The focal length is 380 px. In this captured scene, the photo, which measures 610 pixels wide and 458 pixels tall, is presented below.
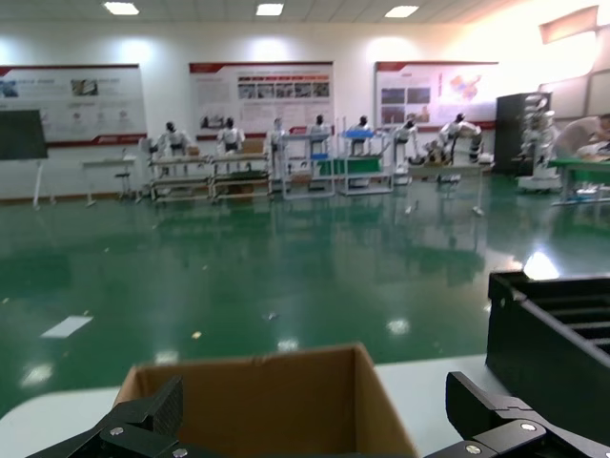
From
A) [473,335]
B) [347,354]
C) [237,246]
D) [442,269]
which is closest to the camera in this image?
[347,354]

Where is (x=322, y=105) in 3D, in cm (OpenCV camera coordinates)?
(37.1, -224.3, 689.3)

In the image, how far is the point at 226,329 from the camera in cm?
227.5

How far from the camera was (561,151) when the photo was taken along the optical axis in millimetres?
4990

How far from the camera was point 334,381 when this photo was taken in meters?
0.414

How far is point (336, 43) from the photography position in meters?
6.742

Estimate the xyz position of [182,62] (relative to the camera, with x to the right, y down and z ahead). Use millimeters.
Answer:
(-2091, -2869, 6479)

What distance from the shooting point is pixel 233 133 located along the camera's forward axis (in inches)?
253.05

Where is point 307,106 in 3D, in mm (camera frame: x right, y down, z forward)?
(90, -2219, 6873)

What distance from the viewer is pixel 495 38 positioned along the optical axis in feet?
22.374

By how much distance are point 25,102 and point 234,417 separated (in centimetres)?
741.7

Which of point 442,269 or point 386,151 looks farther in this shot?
point 386,151

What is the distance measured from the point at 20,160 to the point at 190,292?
4810mm

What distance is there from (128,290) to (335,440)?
9.198ft

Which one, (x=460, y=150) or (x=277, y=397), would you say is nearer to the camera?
(x=277, y=397)

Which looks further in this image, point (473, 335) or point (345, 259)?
point (345, 259)

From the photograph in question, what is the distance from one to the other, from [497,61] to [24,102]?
824.3 cm

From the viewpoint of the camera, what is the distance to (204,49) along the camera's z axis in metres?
6.490

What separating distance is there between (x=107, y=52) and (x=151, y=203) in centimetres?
267.3

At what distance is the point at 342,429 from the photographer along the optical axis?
1.420 ft

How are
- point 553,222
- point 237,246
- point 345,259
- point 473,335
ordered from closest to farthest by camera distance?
point 473,335, point 345,259, point 237,246, point 553,222

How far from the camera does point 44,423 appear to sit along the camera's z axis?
51.5 cm

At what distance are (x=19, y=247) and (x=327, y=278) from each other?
3.406 meters
